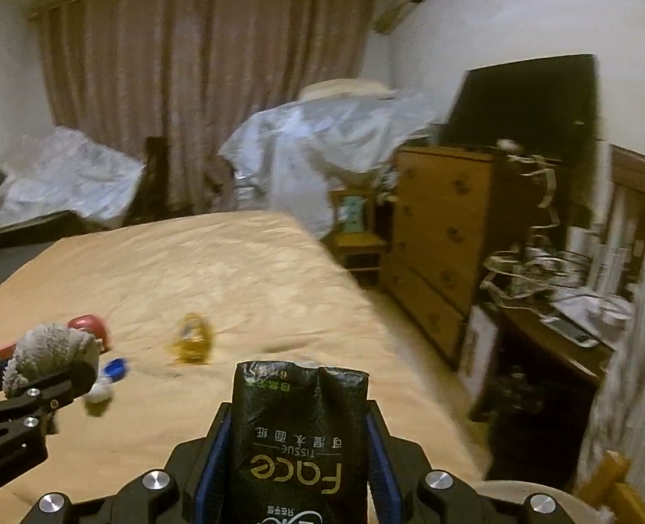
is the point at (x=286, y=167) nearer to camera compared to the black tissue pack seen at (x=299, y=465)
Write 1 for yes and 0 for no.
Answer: 0
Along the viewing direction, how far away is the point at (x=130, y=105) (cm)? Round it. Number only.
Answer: 234
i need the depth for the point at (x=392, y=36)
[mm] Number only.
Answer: 2648
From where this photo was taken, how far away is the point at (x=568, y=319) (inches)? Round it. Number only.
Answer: 34
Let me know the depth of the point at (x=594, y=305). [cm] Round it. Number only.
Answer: 78
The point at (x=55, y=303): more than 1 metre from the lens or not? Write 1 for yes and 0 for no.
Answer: 0
